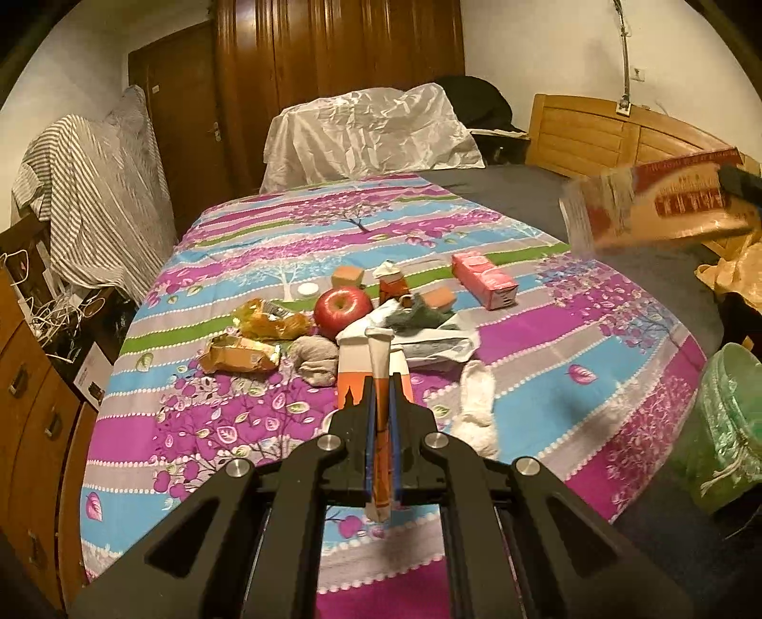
Input: How wide do my fingers need to spread to hold the red apple?
Output: roughly 7.4 cm
Input: Is the small orange-brown block at pixel [345, 276] farther from the camera than the red apple, or is it the other way around?
Output: the small orange-brown block
